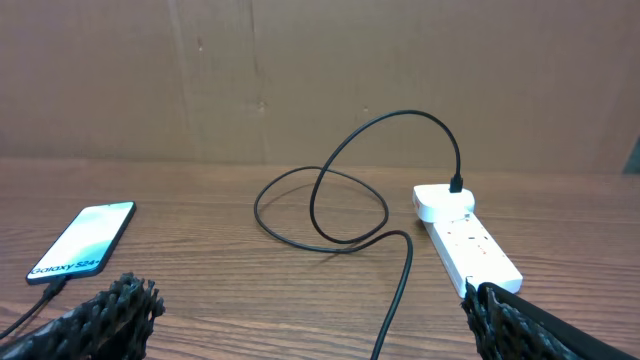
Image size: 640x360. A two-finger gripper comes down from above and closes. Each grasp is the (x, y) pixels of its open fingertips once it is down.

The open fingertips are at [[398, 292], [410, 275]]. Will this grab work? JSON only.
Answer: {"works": false, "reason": "too_narrow"}

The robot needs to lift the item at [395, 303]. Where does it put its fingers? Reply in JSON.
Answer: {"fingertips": [[385, 289], [418, 291]]}

